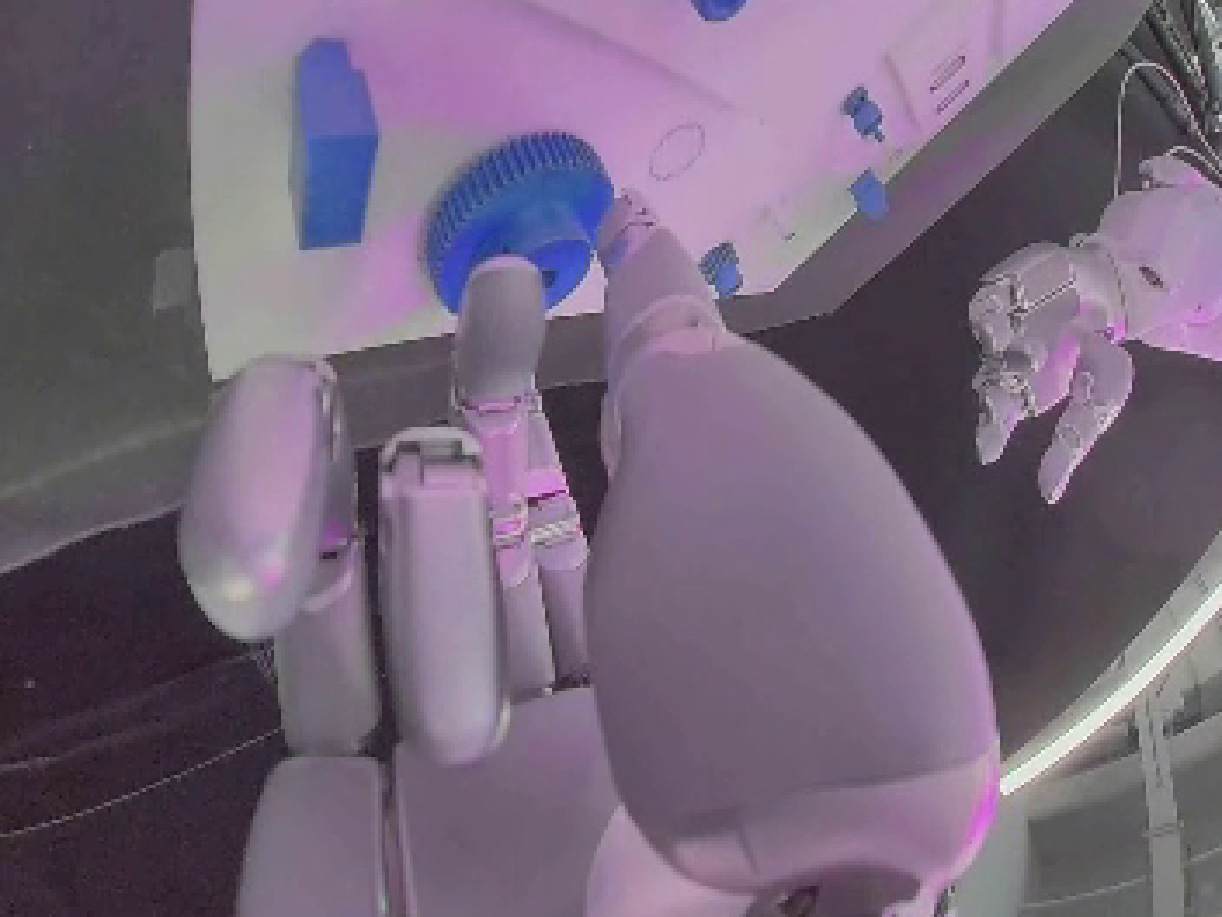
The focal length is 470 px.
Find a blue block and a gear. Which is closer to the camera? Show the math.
Blue block: at (335, 140), depth ≈ 5.7 cm
Gear: at (515, 213), depth ≈ 11.8 cm
Depths: 5.7 < 11.8
Closer to the camera: blue block
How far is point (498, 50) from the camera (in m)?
0.088
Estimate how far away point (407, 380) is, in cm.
18.9
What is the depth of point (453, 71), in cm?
8.5
